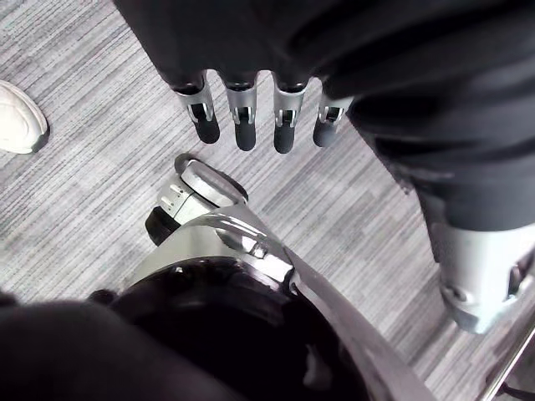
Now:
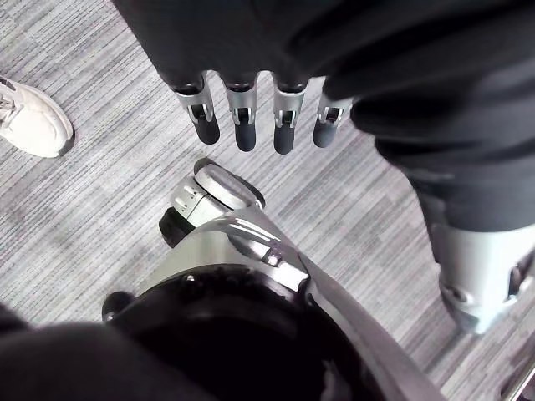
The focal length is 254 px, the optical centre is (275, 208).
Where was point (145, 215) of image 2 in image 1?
[124, 212]
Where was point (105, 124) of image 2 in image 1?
[81, 119]
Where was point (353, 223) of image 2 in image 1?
[337, 217]
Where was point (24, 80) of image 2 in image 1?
out of view
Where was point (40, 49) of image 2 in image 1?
[13, 42]
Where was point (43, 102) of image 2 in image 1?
[16, 96]
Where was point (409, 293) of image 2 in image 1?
[393, 286]
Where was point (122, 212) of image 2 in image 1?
[100, 209]
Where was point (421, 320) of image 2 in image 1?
[406, 312]
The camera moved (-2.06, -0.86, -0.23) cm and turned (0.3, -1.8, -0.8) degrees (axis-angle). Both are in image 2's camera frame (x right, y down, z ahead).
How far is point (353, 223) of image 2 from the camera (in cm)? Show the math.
Match in image 1: (337, 217)
Lens distortion: small
Without the rotation = (337, 217) rotated by (-0.3, 1.8, 0.8) degrees = (345, 219)
Disparity in x = 345 - 353 = -8 px, too small to triangulate
Estimated depth ≈ 67.3 cm
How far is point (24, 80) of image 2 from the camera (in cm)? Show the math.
Match in image 1: out of view, so can't triangulate
Estimated depth ≈ 49.6 cm
